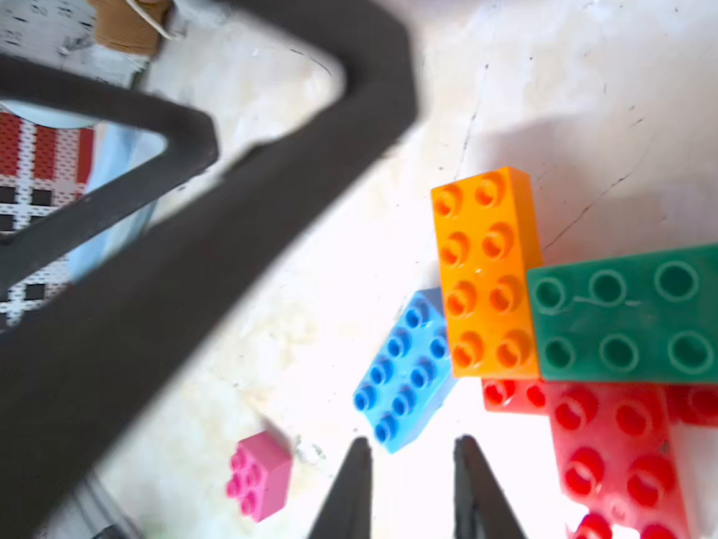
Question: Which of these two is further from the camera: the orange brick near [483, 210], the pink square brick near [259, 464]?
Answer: the pink square brick

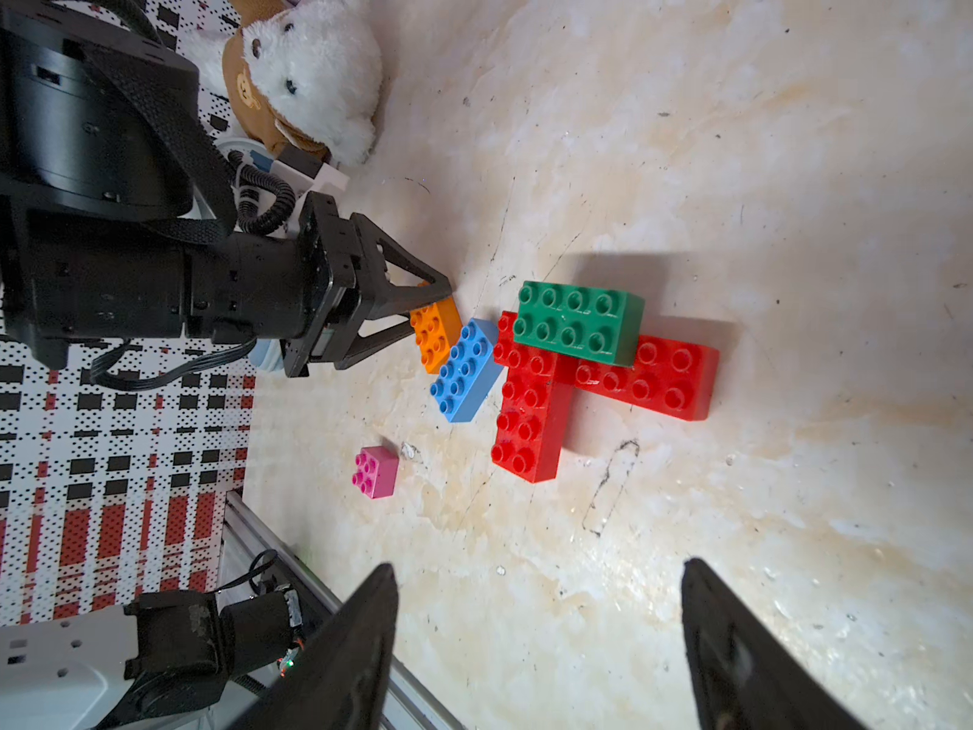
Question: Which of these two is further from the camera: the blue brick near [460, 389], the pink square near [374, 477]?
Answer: the pink square

